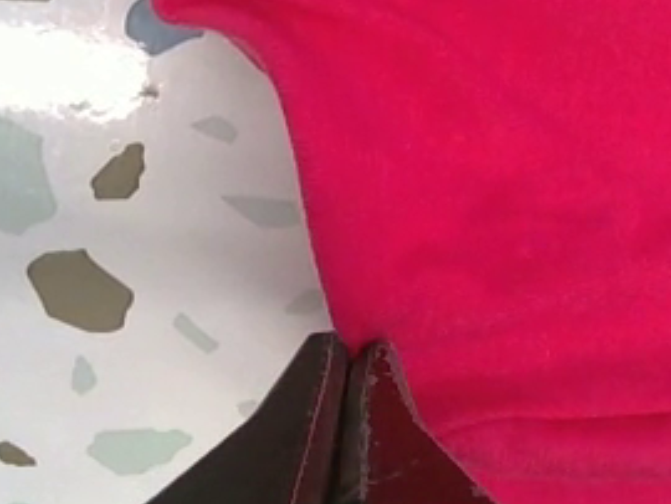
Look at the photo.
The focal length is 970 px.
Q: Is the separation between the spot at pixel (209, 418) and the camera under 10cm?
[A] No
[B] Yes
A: A
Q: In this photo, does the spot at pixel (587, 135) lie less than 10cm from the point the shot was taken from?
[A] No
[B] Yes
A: A
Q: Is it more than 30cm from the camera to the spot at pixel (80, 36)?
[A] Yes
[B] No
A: B
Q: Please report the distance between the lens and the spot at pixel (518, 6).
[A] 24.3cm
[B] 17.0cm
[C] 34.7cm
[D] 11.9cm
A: B
